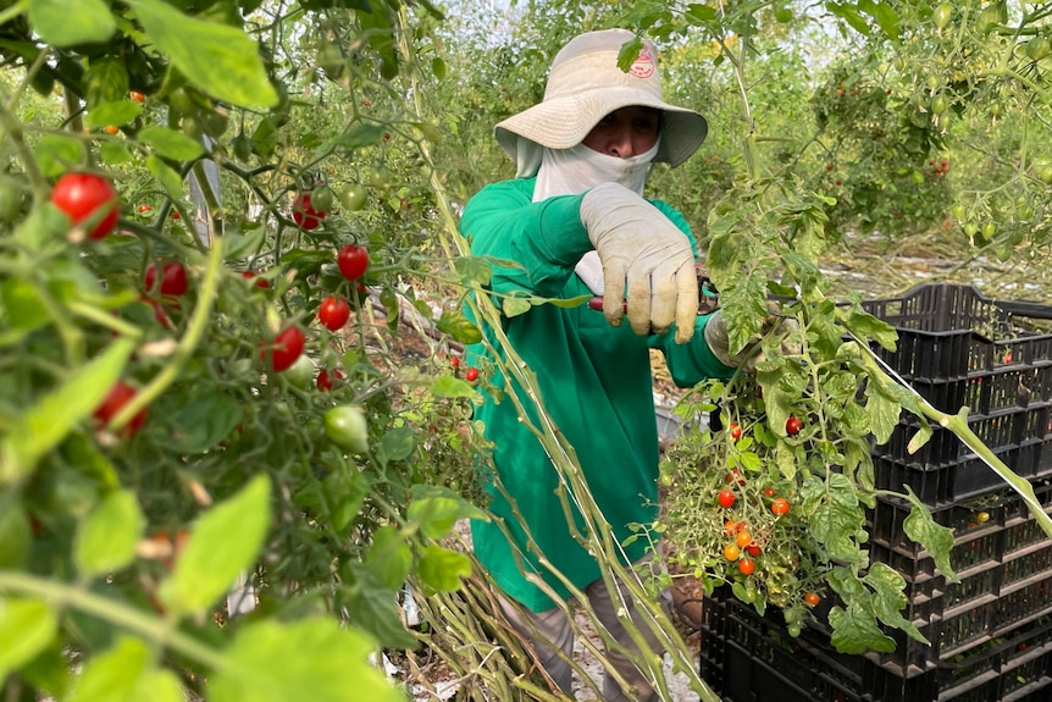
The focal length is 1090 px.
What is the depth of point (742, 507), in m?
1.352
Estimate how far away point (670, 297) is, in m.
1.283
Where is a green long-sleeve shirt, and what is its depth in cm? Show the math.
Pixel: (570, 394)
Opposite edges: (533, 178), (581, 585)
Apparent size = √((581 − 533)² + (585 − 178)²) = 410 px
True size ≈ 67.4 cm
Depth = focal length × true size ÷ apparent size = 1090 × 67.4 ÷ 410 = 179.2 cm
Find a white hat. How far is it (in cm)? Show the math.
Pixel: (599, 98)
Opposite edges: (497, 125), (704, 120)
Apparent size = √((704 − 497)² + (125 − 120)²) = 207 px
True size ≈ 34.5 cm
Depth = focal length × true size ÷ apparent size = 1090 × 34.5 ÷ 207 = 181.7 cm
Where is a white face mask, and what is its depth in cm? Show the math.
Pixel: (588, 171)
Opposite edges: (537, 176), (649, 165)
Apparent size = √((649 − 537)² + (176 − 165)²) = 113 px
True size ≈ 18.8 cm
Depth = focal length × true size ÷ apparent size = 1090 × 18.8 ÷ 113 = 181.3 cm
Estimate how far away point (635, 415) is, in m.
1.877
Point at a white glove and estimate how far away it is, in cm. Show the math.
Pixel: (641, 261)
Opposite edges: (601, 186), (685, 342)
Apparent size = √((685 − 601)² + (342 − 186)²) = 177 px
True size ≈ 21.0 cm
Depth = focal length × true size ÷ apparent size = 1090 × 21.0 ÷ 177 = 129.3 cm
